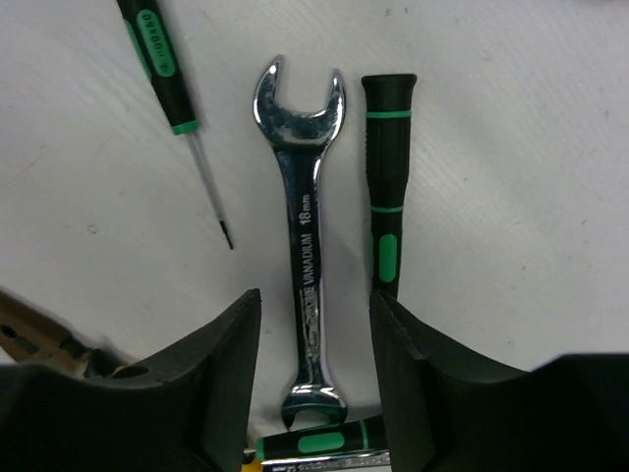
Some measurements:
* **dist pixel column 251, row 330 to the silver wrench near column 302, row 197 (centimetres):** 5.7
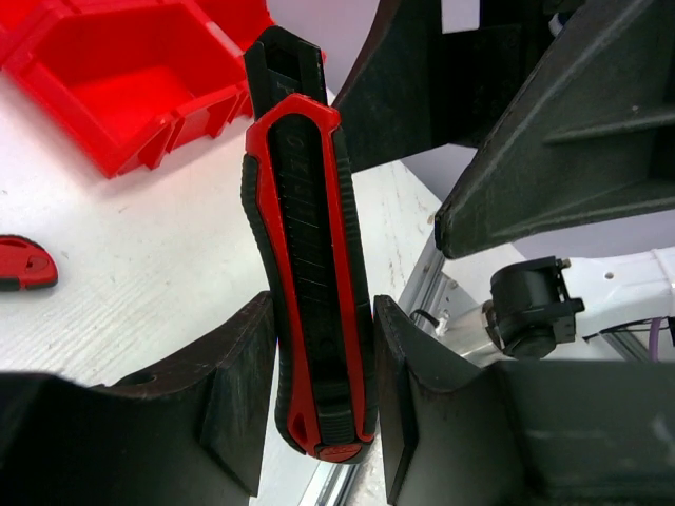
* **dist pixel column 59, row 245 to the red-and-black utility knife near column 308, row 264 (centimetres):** 27.8
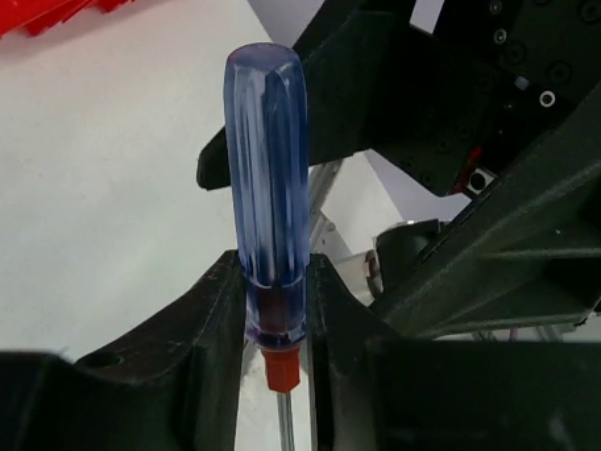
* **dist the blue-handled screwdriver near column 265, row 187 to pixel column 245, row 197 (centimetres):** 0.6
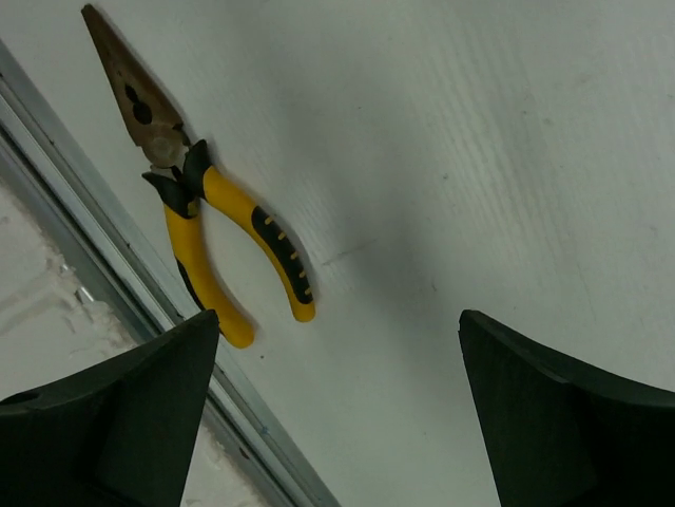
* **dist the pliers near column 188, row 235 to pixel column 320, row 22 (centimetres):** 10.8
